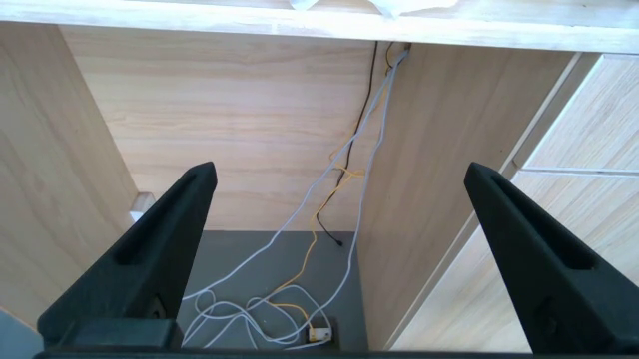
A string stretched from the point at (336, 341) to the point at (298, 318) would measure 13.4 cm.
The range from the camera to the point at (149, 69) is 74.6 cm.
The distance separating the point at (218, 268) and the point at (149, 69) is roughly 64.2 cm.
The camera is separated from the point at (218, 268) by 109.4 cm.
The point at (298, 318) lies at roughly 101.5 cm from the camera.
